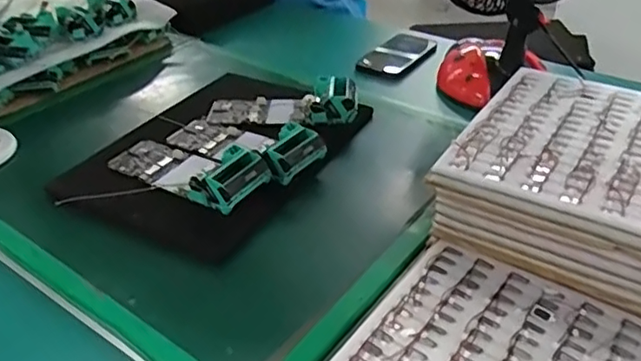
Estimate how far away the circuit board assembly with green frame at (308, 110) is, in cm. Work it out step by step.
Edges: (211, 106), (357, 100)
Real size ≈ 19.2 cm
Size in the image = √((357 − 211)² + (106 − 100)²) = 146 px
Focal length ≈ 590 px
Distance = focal length × real size / size in the image = 590 × 19.2 / 146 = 77.6 cm
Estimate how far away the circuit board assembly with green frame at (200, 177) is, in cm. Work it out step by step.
Edges: (108, 162), (271, 178)
Real size ≈ 18.0 cm
Size in the image = √((271 − 108)² + (178 − 162)²) = 164 px
Distance = focal length × real size / size in the image = 590 × 18.0 / 164 = 64.8 cm
